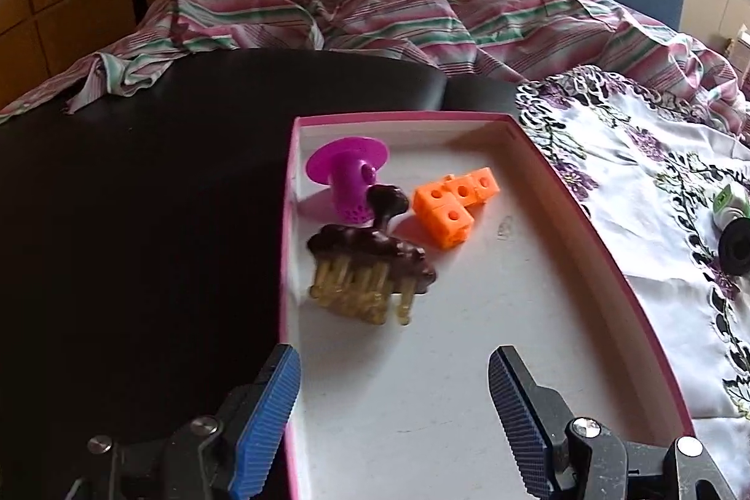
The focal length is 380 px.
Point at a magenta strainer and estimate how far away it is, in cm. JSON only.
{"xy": [346, 164], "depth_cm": 23.2}
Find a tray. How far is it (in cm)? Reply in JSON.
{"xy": [404, 475], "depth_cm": 14.9}
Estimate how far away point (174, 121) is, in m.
0.349
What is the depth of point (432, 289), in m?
0.218
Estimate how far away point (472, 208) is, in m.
0.265
